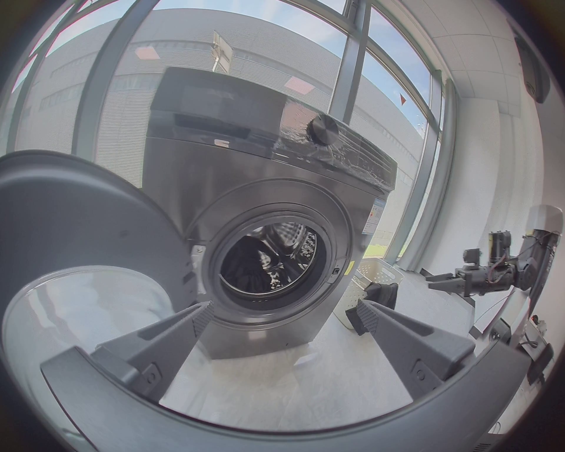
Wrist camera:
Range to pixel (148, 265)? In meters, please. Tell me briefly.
The camera is separated from pixel (148, 265) by 0.142 meters.
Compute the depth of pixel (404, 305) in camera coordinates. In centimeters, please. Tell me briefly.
Measured from the camera, pixel (404, 305) is 104.3 centimeters away.
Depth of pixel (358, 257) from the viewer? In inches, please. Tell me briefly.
The z-distance from the camera to pixel (358, 257) is 18.3 inches.
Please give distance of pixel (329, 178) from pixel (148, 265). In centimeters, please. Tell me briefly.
Measured in 3D, the distance from pixel (329, 178) to pixel (148, 265) is 33.9 centimeters.
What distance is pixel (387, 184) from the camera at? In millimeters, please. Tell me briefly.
In this image, the depth of pixel (387, 184) is roughly 370 millimeters.
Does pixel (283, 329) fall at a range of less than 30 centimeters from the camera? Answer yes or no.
No
